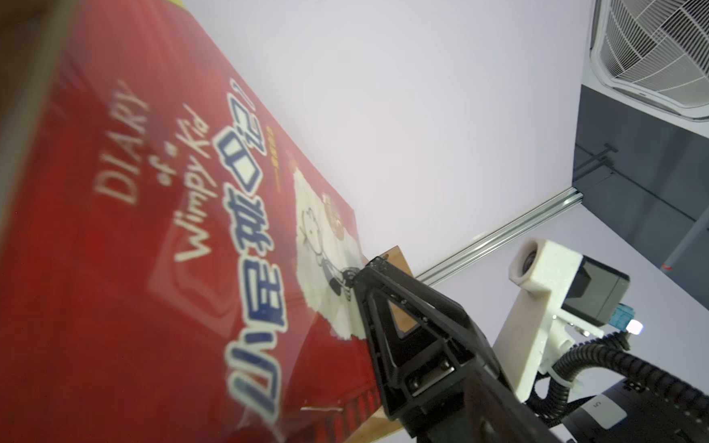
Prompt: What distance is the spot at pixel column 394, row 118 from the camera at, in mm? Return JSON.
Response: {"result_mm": 465}

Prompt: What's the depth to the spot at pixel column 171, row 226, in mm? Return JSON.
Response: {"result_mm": 74}

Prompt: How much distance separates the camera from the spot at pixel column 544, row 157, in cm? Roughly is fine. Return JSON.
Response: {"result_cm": 65}

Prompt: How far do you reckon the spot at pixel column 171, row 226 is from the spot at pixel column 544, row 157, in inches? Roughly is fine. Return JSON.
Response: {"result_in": 31}

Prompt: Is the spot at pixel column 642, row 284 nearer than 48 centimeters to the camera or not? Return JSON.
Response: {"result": false}

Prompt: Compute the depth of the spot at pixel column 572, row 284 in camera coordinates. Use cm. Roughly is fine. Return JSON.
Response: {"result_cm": 16}

